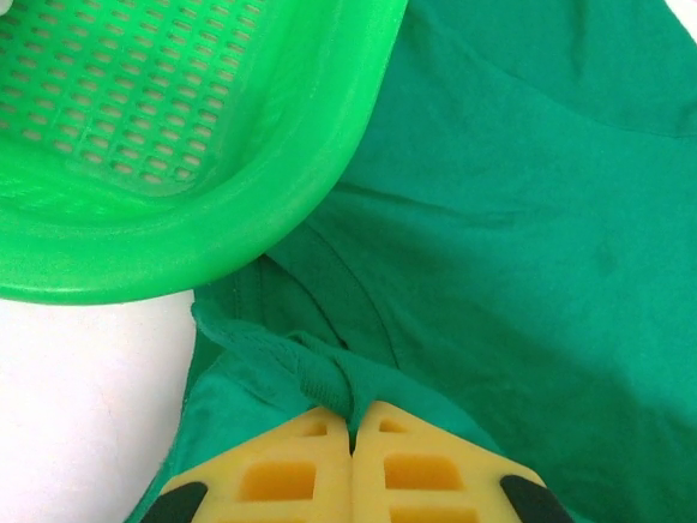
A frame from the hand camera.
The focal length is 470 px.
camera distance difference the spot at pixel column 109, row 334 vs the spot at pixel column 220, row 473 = 12 cm
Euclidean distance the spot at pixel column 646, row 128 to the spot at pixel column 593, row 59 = 5 cm
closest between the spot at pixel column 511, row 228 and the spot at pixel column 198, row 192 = The spot at pixel column 198, row 192
